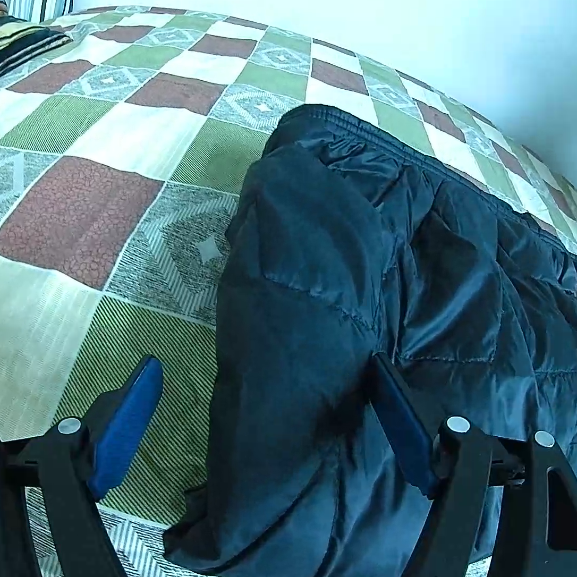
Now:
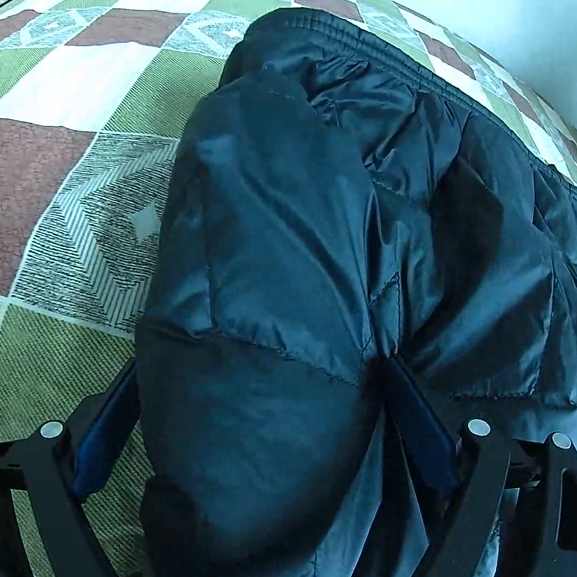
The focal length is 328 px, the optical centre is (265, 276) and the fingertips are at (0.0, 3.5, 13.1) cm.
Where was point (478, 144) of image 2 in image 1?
[448, 202]
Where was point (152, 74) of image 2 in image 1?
[203, 139]
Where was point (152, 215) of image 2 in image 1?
[212, 245]
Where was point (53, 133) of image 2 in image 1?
[129, 177]
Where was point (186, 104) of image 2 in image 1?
[231, 166]
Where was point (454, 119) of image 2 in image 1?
[429, 184]
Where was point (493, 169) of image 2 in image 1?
[458, 219]
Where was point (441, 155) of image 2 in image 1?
[417, 209]
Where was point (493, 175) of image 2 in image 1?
[458, 223]
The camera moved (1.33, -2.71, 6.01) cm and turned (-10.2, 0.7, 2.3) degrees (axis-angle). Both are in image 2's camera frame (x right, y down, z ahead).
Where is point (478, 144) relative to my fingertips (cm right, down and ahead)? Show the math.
In image 1: (448, 202)
Lens distortion: too large to triangulate
Estimated depth ≈ 14.0 cm
Right of the camera ≈ 11.6 cm
Down from the camera ≈ -7.1 cm
Offset = (right, down, depth) - fingertips = (11.6, -7.1, 14.0) - (0.0, 3.5, 13.1) = (11.6, -10.6, 0.9) cm
Would the fingertips close on that exact spot? no
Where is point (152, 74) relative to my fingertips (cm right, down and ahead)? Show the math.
In image 1: (203, 139)
Lens distortion: too large to triangulate
Estimated depth ≈ 18.7 cm
Right of the camera ≈ -7.8 cm
Down from the camera ≈ -14.0 cm
Offset = (right, down, depth) - fingertips = (-7.8, -14.0, 18.7) - (0.0, 3.5, 13.1) = (-7.8, -17.5, 5.6) cm
Would the fingertips close on that exact spot? no
